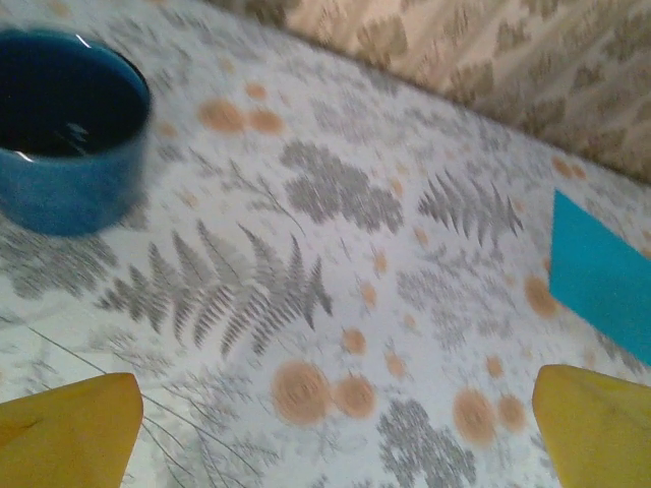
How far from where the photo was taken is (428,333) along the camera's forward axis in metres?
0.332

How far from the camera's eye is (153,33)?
0.362 meters

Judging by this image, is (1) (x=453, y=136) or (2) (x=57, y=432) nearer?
(2) (x=57, y=432)

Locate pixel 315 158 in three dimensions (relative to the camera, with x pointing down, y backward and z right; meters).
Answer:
(-0.081, -0.373, -0.012)

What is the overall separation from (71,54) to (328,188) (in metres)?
0.210

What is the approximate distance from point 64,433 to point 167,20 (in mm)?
410

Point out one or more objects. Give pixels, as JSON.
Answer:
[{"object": "blue mug", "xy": [66, 153]}]

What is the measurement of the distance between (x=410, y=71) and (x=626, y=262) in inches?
15.37

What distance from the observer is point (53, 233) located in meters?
0.238

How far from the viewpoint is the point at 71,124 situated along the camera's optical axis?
23.7 centimetres

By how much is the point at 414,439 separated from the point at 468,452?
4.8 cm

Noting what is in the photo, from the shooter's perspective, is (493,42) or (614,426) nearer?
(614,426)

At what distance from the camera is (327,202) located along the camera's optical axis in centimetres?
35.3

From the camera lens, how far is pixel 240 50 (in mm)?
401

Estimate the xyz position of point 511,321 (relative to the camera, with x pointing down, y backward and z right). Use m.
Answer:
(0.075, -0.382, 0.176)

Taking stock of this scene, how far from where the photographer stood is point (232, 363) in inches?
9.97

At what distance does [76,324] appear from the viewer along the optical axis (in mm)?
226

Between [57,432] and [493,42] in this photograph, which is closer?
[57,432]
